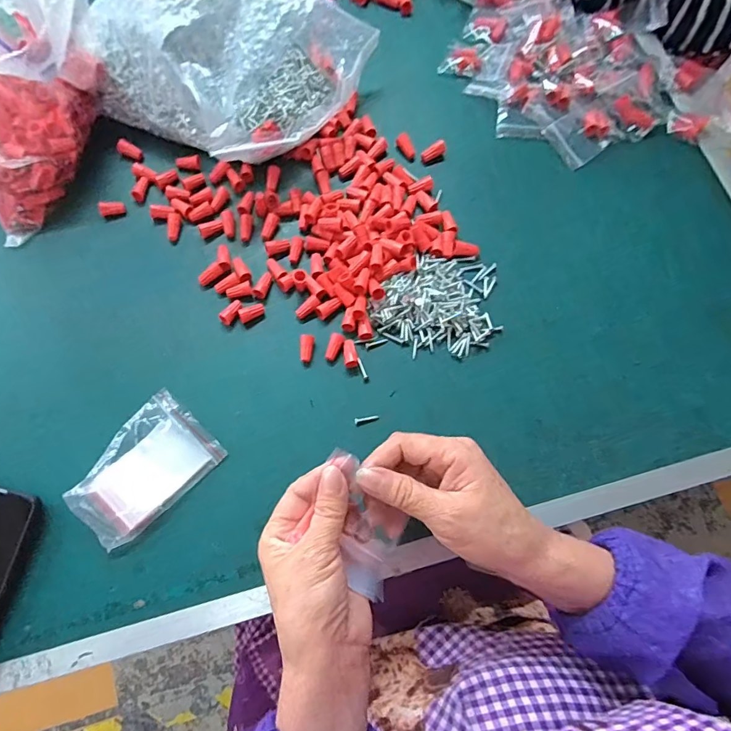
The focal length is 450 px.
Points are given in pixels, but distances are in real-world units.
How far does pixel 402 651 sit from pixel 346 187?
1.336ft

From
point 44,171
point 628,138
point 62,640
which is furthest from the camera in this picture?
point 628,138

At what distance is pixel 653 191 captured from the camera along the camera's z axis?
48.1 centimetres

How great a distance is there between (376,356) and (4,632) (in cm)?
35.8

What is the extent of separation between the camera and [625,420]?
402 millimetres

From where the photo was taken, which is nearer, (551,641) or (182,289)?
(551,641)

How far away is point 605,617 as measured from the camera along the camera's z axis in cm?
27.1

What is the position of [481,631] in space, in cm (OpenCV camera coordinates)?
(8.7, 20.6, 34.2)

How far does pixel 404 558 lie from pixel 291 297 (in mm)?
238

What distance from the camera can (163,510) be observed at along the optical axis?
1.070ft

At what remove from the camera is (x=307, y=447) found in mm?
359

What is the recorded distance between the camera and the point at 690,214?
474 millimetres

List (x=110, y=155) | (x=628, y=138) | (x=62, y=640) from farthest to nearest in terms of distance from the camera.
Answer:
(x=628, y=138) → (x=110, y=155) → (x=62, y=640)

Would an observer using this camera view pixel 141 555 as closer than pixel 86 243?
Yes

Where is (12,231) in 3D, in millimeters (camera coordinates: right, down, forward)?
(-323, -121, 389)

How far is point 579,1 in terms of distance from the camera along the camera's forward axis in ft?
1.81

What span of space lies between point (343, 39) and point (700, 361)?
1.386 ft

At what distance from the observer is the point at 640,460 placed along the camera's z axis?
388 millimetres

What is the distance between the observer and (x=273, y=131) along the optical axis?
0.42m

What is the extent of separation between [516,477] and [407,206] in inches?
10.13

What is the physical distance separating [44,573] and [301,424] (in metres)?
0.23

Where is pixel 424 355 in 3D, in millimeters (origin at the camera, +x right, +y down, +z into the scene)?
(47, -6, 396)
